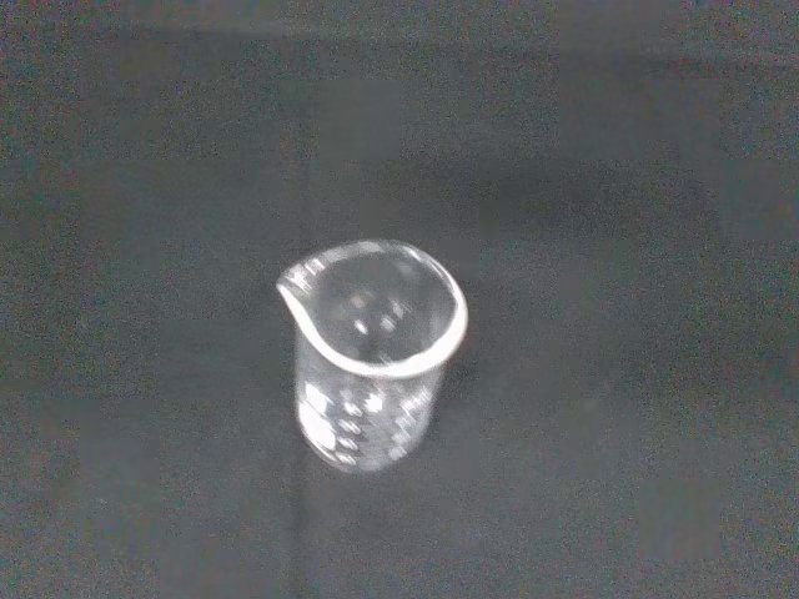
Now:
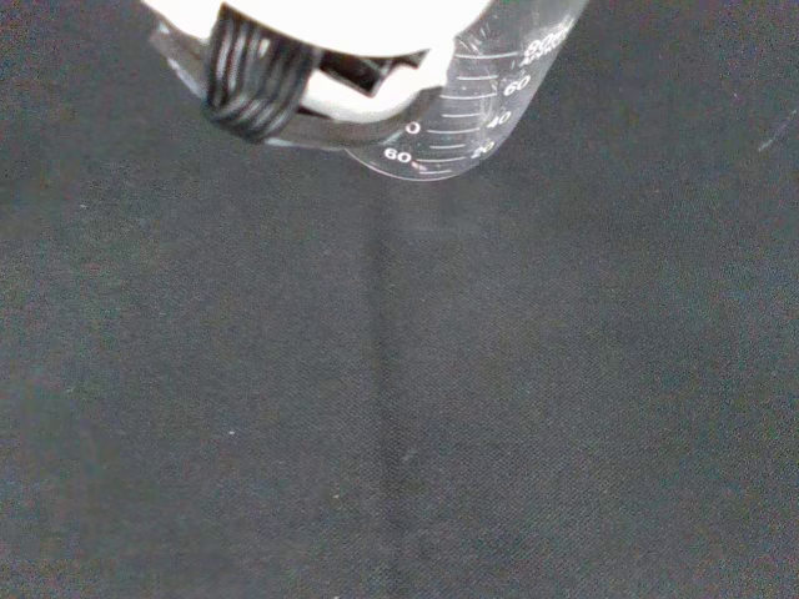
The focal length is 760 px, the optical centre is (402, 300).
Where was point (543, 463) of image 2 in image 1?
out of view
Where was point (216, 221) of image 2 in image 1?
[186, 498]
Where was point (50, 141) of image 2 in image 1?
[81, 453]
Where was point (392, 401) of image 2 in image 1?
out of view
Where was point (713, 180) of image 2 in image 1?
[548, 432]
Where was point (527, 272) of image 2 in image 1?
[405, 515]
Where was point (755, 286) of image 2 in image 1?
[581, 511]
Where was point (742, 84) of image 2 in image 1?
[572, 356]
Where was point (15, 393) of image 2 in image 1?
out of view
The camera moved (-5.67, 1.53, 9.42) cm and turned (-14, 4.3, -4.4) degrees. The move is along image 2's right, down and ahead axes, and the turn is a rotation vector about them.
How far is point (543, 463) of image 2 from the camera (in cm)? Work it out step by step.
Match in image 1: out of view, so can't triangulate
Depth by eye ~ 18.1 cm
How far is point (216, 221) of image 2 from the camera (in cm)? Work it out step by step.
Match in image 1: (186, 498)
Lens distortion: small
With the camera's turn undone = (186, 498) rotated by (14, -4.3, 4.4) degrees = (123, 291)
Shift in x = 123 - 216 = -93 px
Pixels from centre = 123 - 402 = -279 px
Depth = (focal length * move right - pixels from centre * move ahead) / shift = (760 * (-5.67) - (-279) * 9.42) / (-93) = (-4309.2 - (-2628.18)) / (-93) = -1681.02 / (-93) = 18.1 cm
